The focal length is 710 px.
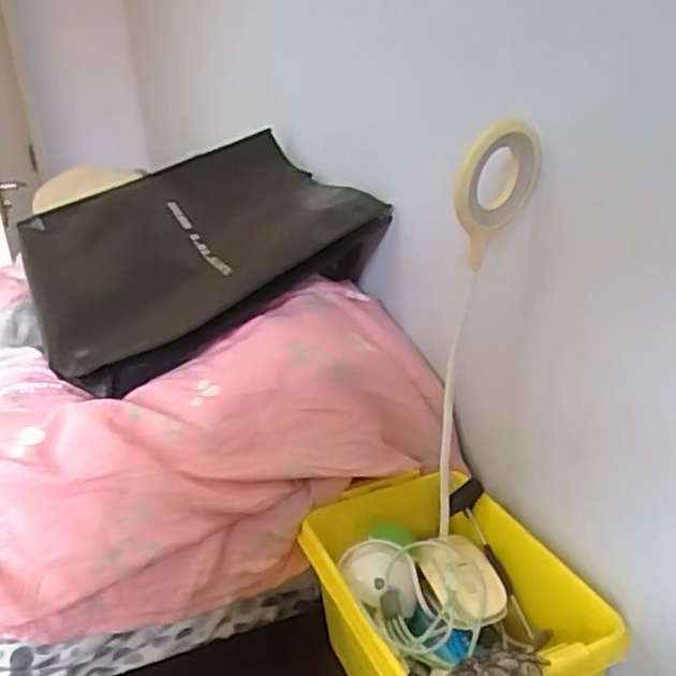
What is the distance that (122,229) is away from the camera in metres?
1.009

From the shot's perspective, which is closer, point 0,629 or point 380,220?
point 0,629

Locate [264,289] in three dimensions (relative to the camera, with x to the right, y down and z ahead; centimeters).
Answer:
(-8.9, -5.9, 85.8)

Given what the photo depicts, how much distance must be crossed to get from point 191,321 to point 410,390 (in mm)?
266

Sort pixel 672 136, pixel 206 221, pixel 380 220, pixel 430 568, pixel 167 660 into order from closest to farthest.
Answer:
1. pixel 672 136
2. pixel 430 568
3. pixel 167 660
4. pixel 380 220
5. pixel 206 221

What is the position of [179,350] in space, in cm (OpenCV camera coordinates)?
(-18.2, 1.4, 81.7)

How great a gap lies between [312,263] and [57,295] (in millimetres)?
349

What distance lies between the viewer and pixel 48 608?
25.43 inches

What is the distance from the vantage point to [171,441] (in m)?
0.707

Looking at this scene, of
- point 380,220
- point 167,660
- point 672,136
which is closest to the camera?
point 672,136

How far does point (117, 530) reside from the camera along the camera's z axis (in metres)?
0.669

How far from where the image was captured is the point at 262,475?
28.07 inches

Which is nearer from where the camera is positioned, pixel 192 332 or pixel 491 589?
pixel 491 589

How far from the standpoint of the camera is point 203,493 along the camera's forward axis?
0.684m

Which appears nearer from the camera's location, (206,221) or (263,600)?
(263,600)

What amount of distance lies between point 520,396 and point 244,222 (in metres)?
0.461

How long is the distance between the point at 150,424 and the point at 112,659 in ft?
0.827

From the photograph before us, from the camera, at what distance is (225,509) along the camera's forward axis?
68.8 cm

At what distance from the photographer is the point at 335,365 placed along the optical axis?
0.787 m

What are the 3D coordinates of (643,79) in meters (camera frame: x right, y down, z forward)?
(0.260, -0.220, 0.605)

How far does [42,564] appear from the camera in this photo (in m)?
0.649

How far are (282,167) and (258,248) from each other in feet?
0.846

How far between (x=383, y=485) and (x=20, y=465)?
1.190ft
